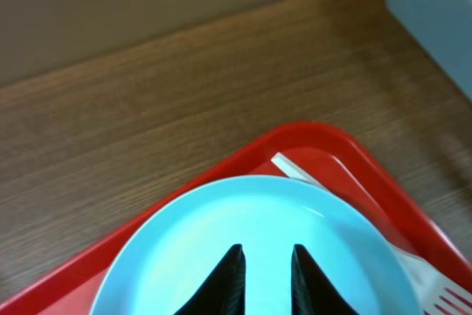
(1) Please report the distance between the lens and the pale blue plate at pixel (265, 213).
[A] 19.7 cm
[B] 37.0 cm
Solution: [A] 19.7 cm
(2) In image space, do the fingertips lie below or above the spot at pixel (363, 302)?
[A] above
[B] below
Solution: [A] above
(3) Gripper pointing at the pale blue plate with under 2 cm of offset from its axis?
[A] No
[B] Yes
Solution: [A] No
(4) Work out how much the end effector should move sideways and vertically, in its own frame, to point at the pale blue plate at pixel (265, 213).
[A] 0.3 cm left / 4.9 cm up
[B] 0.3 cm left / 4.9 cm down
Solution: [B] 0.3 cm left / 4.9 cm down
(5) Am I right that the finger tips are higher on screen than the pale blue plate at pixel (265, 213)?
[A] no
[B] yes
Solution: [A] no
